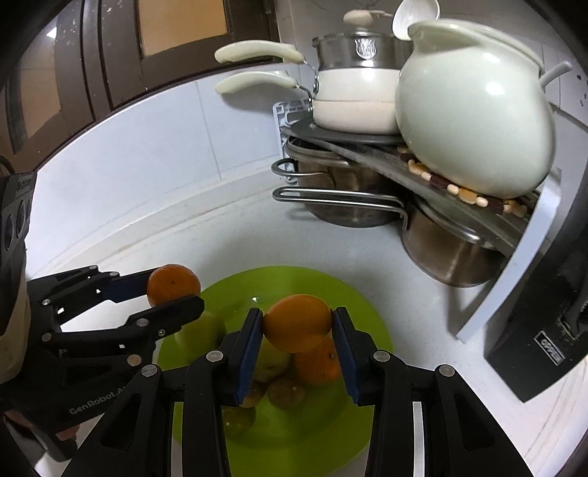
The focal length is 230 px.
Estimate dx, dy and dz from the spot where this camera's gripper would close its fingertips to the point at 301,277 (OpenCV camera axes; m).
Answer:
(0.003, -0.009, 0.112)

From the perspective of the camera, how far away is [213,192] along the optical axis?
0.391 meters

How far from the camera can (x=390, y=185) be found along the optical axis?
26.5 cm

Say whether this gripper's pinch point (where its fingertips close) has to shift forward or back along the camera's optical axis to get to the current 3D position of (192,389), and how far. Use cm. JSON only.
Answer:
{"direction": "back", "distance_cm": 7.3}

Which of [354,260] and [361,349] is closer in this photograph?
[361,349]

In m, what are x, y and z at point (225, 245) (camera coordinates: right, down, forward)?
(-0.108, -0.010, 0.328)

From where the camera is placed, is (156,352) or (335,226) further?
(335,226)

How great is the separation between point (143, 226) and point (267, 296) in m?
0.304

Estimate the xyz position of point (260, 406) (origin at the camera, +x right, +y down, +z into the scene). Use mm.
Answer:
(-32, 130, 156)

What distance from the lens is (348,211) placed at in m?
0.300

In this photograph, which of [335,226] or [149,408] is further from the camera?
[335,226]

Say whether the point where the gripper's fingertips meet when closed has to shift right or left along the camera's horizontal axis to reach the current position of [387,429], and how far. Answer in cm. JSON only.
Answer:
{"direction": "right", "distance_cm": 2.3}

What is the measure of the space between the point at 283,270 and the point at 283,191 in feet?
0.332

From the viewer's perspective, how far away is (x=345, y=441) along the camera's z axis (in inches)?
4.69

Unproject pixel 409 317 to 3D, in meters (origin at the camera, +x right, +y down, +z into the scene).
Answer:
(0.116, 0.068, 0.208)

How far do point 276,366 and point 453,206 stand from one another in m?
0.176

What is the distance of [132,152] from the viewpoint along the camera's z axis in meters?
0.285

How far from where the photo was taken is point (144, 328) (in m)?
0.090

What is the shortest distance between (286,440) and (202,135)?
433 millimetres

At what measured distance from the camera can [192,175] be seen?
36.8cm

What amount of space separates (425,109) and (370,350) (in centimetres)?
15.5

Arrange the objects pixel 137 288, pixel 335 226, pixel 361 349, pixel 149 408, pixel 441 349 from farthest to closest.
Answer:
pixel 335 226 → pixel 441 349 → pixel 137 288 → pixel 361 349 → pixel 149 408

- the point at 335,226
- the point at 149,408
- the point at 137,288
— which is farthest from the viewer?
the point at 335,226

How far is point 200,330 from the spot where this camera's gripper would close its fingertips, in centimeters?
9.6

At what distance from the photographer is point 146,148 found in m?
0.295

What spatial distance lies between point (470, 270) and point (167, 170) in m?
0.478

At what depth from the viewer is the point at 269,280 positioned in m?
0.246
